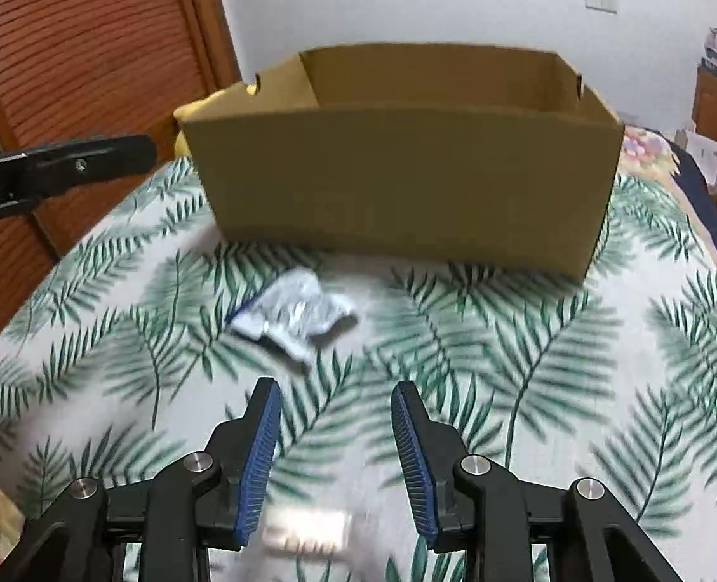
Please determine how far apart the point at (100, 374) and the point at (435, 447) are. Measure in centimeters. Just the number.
26.5
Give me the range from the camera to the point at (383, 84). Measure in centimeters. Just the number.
41.3
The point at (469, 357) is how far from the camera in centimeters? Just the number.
22.8
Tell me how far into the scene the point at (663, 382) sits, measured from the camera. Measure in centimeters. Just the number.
18.8
